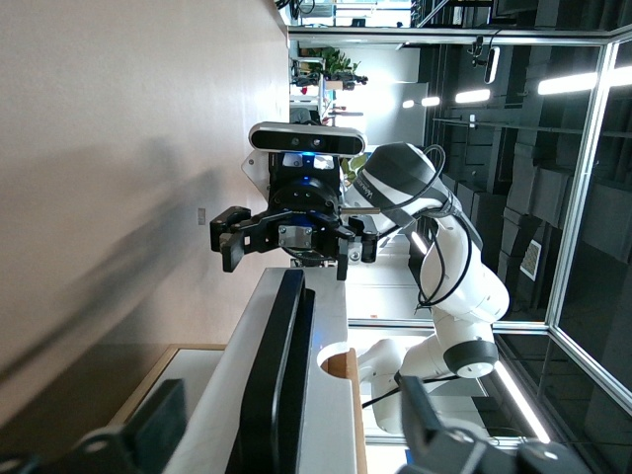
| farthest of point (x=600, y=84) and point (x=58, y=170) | Point (x=600, y=84) |
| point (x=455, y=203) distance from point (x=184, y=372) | 46 cm |
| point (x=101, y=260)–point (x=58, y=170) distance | 8 cm |
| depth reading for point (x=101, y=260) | 30 cm |
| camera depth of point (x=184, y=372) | 38 cm |
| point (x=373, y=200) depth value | 56 cm |
